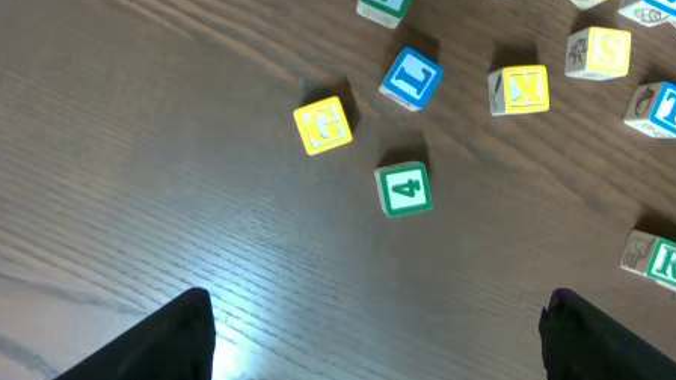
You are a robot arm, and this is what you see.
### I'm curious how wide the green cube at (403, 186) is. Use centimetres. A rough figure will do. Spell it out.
Three centimetres.

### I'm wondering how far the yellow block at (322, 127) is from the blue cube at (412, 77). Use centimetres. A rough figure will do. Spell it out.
Seven centimetres.

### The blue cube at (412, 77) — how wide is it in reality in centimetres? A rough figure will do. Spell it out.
Three centimetres.

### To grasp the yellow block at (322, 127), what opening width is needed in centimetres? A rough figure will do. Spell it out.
Three centimetres.

